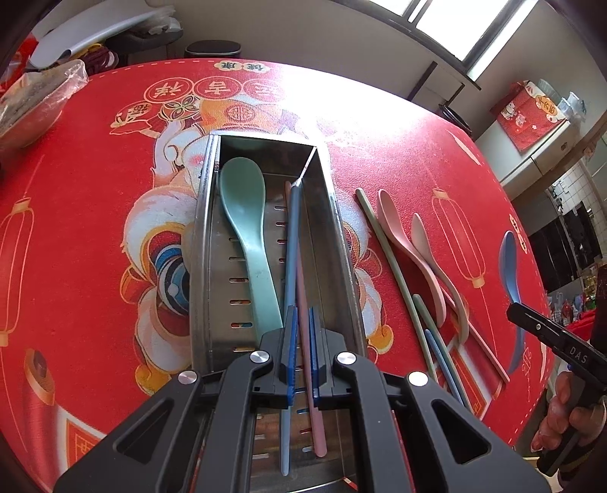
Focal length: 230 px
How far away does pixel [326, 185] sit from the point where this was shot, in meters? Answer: Approximately 0.168 meters.
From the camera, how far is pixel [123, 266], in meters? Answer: I'd estimate 0.133 meters.
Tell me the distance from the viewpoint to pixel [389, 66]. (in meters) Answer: The camera is 0.925 meters from pixel [389, 66].
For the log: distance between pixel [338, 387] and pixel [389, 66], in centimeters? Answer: Best guess: 146.1 centimeters.
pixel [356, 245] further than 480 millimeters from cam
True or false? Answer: False
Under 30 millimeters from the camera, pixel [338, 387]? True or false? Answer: False
